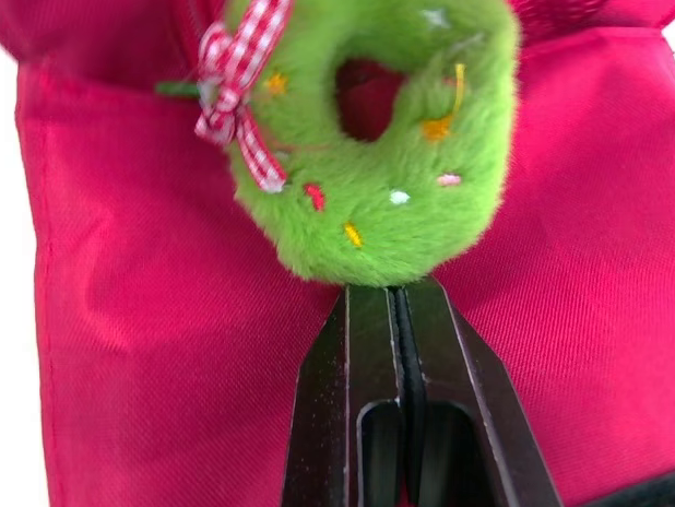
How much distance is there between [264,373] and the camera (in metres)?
0.09

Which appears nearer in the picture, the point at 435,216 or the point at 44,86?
the point at 435,216

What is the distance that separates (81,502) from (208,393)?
34 mm

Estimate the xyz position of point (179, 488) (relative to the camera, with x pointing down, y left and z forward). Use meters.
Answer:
(0.047, 0.032, 0.084)

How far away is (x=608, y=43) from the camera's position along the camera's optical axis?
0.11m

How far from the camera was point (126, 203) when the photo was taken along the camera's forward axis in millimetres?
99

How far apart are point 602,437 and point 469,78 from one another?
0.08m

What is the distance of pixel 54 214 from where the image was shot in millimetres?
99

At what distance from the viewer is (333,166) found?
0.255 ft

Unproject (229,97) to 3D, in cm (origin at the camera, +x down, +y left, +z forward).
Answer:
(-3.0, 2.1, 8.2)

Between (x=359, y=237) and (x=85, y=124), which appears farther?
(x=85, y=124)

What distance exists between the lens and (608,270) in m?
0.10

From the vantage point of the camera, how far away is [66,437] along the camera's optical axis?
8.9 cm

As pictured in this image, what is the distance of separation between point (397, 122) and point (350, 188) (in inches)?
0.58

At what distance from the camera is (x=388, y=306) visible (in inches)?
2.78

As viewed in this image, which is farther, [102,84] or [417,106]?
[102,84]

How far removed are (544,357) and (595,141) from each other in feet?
0.19

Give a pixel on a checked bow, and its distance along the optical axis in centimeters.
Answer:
(239, 69), 8.0 centimeters
